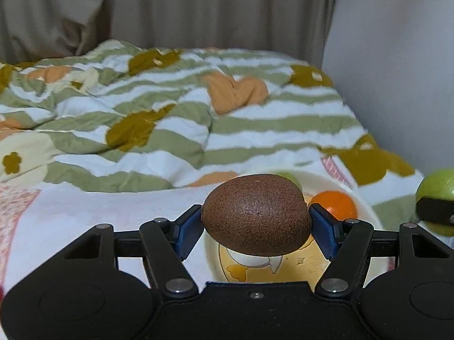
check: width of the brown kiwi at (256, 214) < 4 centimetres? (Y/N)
N
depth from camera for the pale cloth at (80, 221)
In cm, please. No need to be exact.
Approximately 26 centimetres
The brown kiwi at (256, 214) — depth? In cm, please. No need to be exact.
Approximately 13 centimetres
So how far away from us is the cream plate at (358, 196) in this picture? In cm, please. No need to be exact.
Approximately 30 centimetres
